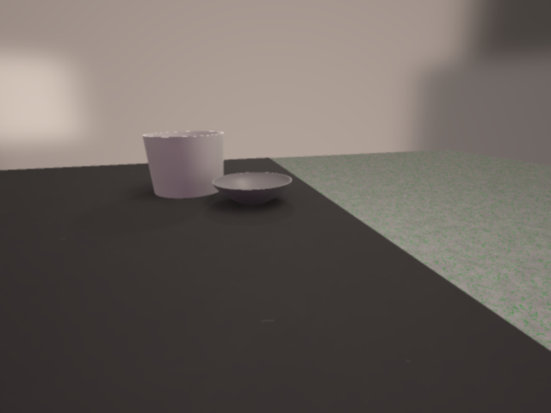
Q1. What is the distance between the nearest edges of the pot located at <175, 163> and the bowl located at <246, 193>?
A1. 21 millimeters

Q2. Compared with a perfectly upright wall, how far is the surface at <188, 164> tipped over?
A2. 4°

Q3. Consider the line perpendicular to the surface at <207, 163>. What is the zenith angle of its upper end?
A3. 86°

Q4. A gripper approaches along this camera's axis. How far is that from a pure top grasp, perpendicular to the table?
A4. 73°

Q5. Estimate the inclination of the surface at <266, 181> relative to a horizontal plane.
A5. 43°

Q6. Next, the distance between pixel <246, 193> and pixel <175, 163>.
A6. 137 millimeters

